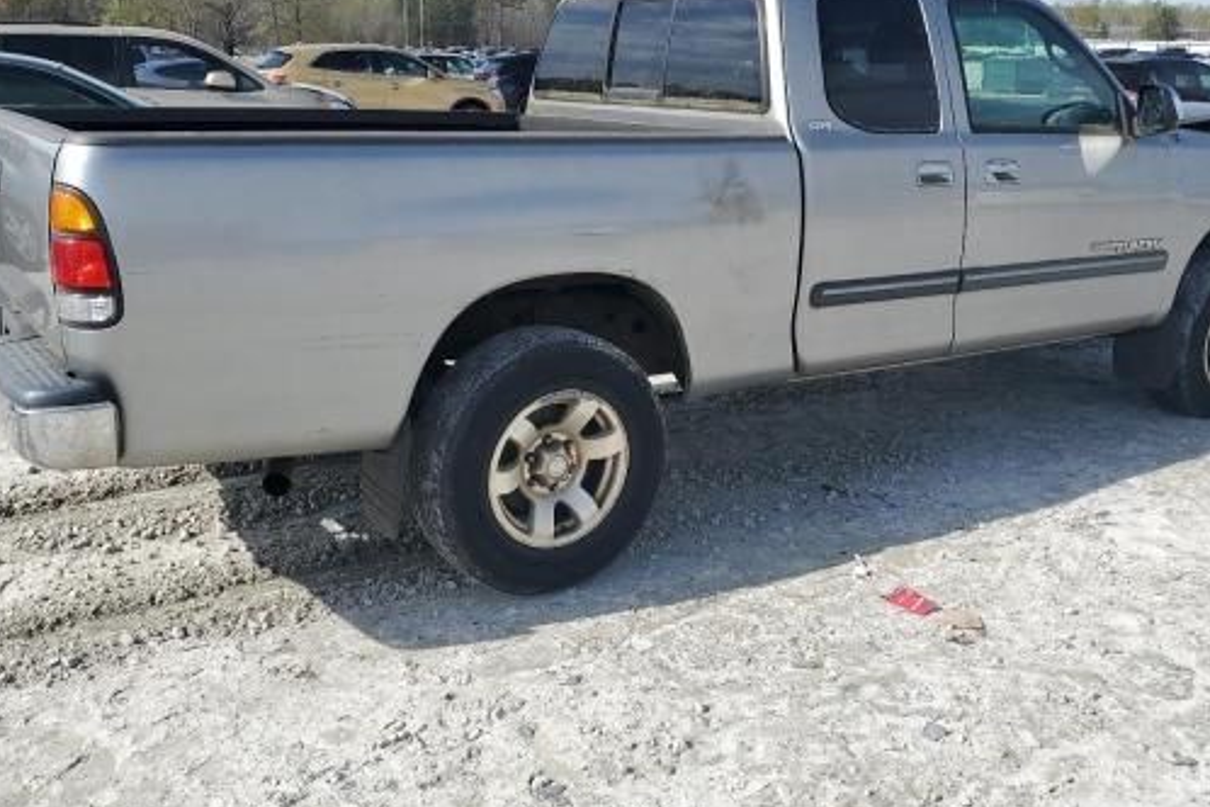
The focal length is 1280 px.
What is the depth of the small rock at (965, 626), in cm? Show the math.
Endpoints: (939, 626), (987, 626)
True size: about 14.2 cm
Apparent size = 987 - 939 = 48 px
Distance = focal length * true size / apparent size = 1280 * 14.2 / 48 = 378.7 cm
